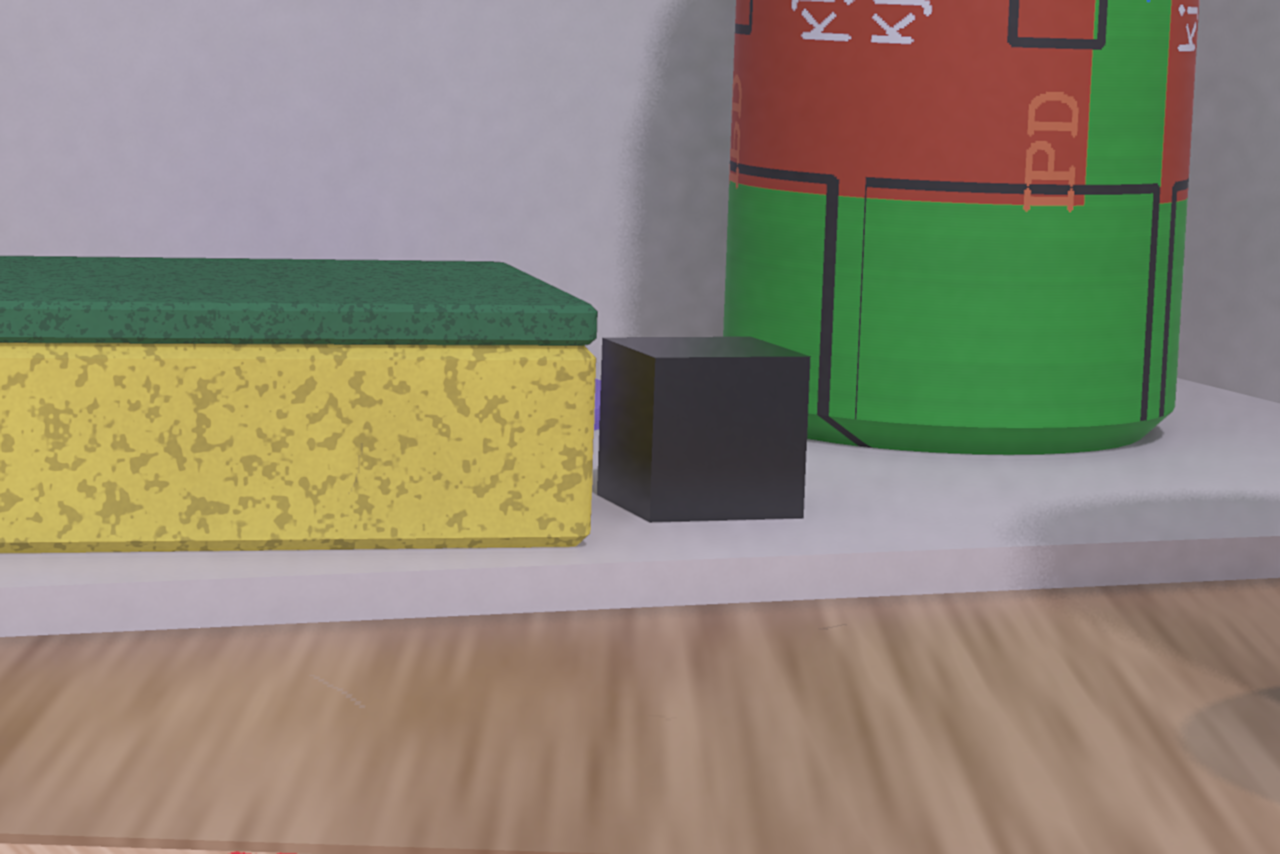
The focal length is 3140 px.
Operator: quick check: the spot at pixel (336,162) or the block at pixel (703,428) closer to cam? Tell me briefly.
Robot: The block at pixel (703,428), it seems.
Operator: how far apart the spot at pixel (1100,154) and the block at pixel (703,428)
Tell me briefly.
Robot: Somewhere around 0.116 metres.
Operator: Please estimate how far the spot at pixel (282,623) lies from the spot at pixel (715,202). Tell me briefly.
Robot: Just about 0.278 metres.
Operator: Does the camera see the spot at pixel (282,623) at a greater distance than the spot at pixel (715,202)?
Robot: no
